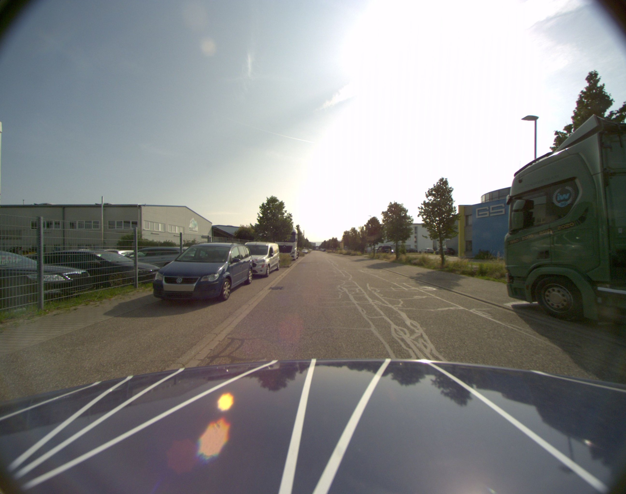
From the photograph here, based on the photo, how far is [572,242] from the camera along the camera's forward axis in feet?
13.8

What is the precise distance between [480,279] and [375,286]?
17.0 feet

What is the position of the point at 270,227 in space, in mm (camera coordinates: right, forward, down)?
(-3318, 16631, -1651)

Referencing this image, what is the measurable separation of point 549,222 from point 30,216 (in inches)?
1927

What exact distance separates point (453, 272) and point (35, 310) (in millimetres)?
16053

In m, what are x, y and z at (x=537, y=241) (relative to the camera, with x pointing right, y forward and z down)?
(5.00, 4.92, -0.18)

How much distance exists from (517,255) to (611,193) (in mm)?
1976

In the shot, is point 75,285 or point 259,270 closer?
point 75,285

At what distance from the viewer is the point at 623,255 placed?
373 cm

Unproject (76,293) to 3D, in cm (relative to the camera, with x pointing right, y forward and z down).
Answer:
(-610, 564, 114)

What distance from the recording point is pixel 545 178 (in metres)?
4.71

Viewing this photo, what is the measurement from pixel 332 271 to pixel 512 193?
10.1 m

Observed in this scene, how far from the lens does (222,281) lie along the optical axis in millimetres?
5908

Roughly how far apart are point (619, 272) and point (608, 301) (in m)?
0.97

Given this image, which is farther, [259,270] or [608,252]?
[259,270]

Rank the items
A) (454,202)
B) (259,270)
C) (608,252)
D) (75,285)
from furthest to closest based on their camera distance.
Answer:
(454,202), (259,270), (75,285), (608,252)

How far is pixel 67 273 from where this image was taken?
5294 mm

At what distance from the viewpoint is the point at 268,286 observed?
9360mm

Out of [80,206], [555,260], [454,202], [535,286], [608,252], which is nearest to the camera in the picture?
[608,252]

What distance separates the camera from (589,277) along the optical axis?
3.99 metres

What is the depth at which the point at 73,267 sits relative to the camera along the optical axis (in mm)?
5422

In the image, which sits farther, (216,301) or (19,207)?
(19,207)

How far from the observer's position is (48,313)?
499 cm
